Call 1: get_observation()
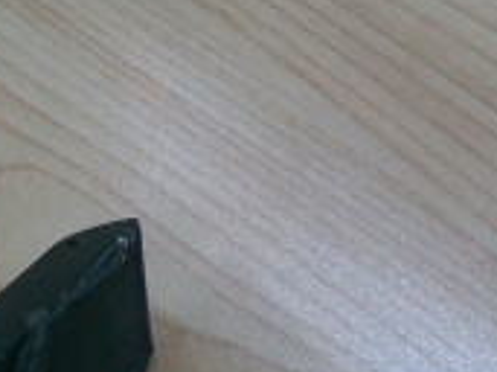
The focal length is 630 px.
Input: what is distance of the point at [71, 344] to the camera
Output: Around 7.2 cm
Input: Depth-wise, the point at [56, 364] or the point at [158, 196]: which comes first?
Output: The point at [56, 364]
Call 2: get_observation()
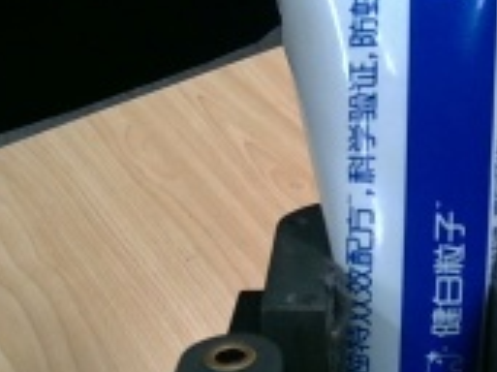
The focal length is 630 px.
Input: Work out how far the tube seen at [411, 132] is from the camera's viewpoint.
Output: Around 7.4 cm
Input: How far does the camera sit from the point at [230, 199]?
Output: Around 42.5 cm
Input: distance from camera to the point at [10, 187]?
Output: Around 45.7 cm
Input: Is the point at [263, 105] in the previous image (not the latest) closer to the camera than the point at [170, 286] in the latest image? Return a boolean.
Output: True
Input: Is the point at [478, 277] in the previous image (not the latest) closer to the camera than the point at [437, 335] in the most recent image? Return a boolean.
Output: False
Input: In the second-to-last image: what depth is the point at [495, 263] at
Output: Around 10.4 cm
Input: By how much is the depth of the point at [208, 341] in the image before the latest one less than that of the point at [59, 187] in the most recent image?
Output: 34.7 cm
